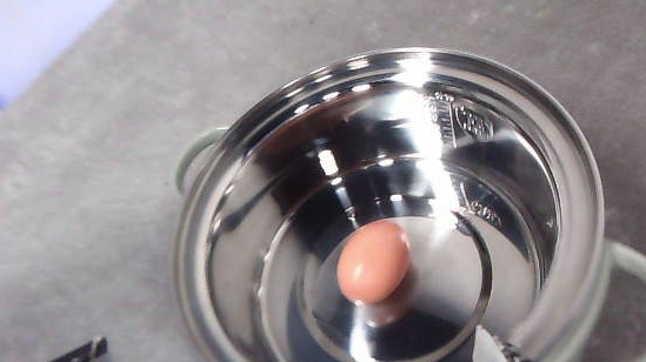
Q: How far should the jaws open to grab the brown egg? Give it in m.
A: 0.042
